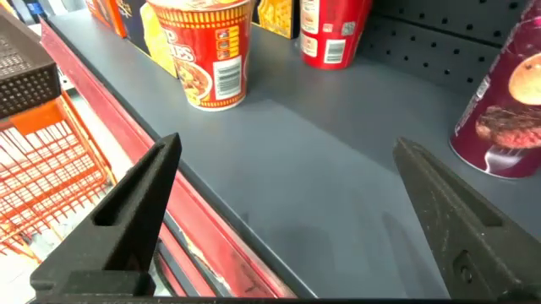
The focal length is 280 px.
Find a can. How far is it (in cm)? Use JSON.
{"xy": [333, 18], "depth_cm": 28.8}
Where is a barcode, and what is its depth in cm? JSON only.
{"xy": [335, 46], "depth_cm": 30.6}
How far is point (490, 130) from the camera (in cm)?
18.8
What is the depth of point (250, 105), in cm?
26.8
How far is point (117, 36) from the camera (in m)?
0.404
